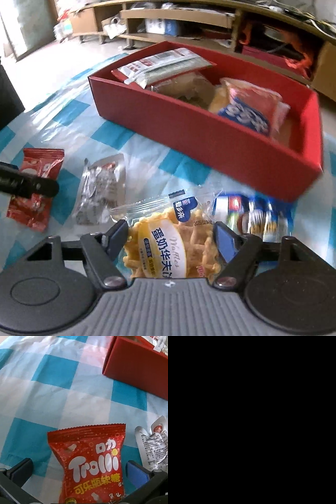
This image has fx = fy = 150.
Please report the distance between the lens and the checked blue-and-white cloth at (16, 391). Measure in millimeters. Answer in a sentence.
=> Its depth is about 181mm.
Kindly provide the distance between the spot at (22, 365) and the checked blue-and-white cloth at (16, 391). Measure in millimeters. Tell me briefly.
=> About 48mm apart.
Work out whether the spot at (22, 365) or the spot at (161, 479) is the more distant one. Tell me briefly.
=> The spot at (22, 365), by depth.
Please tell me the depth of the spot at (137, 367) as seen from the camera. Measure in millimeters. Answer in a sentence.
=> That's 181mm.
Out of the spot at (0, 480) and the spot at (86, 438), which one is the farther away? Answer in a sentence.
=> The spot at (86, 438) lies farther out.
